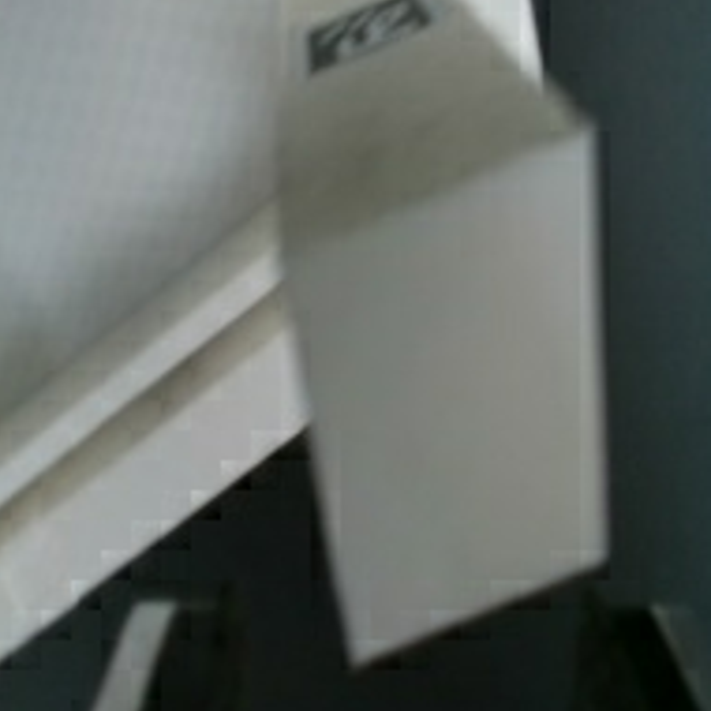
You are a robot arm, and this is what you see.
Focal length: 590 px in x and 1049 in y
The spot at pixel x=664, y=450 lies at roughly 24 cm from the camera.
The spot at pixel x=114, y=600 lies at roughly 23 cm from the camera.
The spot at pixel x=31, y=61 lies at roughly 18 cm from the camera.
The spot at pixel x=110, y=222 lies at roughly 19 cm from the camera.
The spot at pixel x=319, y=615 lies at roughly 25 cm from the camera.
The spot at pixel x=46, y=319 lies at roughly 20 cm from the camera.
